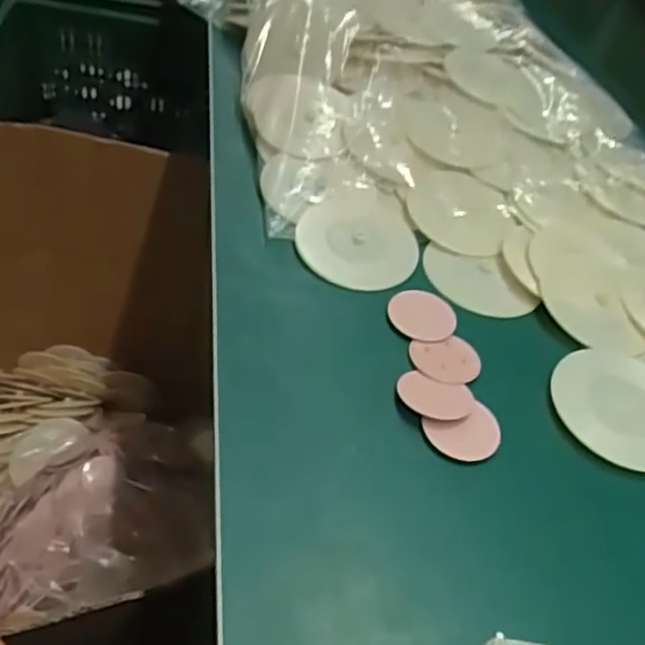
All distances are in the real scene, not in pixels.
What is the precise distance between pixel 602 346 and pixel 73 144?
619 millimetres

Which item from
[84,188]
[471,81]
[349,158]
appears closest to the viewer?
[349,158]

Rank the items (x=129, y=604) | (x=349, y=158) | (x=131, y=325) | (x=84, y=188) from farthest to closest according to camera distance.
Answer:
(x=131, y=325) → (x=84, y=188) → (x=349, y=158) → (x=129, y=604)

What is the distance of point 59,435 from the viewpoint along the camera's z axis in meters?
0.842

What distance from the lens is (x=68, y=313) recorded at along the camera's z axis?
3.397 ft

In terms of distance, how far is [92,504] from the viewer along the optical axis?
0.664 m

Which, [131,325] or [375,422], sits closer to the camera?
[375,422]

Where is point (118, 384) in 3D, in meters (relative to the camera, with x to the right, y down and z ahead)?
(-0.286, 0.088, 0.959)

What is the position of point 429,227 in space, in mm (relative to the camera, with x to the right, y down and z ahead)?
(77, -68, 487)

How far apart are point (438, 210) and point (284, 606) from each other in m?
0.300

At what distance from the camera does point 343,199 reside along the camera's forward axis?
0.469 m

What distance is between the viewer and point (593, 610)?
321 mm

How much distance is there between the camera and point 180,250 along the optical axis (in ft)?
2.970

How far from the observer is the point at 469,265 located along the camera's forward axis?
47.8 cm

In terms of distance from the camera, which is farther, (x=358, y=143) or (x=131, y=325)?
(x=131, y=325)

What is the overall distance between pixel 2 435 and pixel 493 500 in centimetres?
70.6

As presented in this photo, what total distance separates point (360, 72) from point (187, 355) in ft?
2.025

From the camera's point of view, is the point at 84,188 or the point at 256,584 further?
the point at 84,188

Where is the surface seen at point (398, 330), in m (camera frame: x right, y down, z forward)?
(0.047, 0.005, 0.421)

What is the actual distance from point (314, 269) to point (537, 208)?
179 mm

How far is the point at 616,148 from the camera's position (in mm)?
564

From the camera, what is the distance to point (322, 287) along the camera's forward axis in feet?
1.460

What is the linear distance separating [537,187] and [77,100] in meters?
1.303
